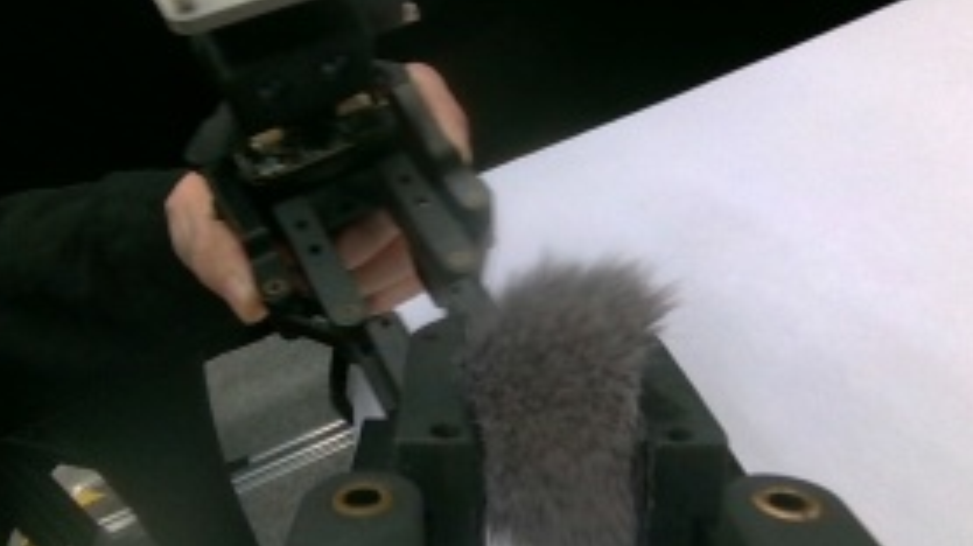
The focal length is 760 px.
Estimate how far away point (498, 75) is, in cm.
82.3
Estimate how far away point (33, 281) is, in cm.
34.3
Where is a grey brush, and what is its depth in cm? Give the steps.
Pixel: (558, 344)
Opposite edges: (470, 405), (640, 428)
Apparent span = √((640 − 470)² + (428 − 405)²) = 172 px
Real span ≈ 1.8 cm
Distance from the camera = focal length × real span ÷ apparent span = 760 × 1.8 ÷ 172 = 8.0 cm
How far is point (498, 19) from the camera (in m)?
0.793
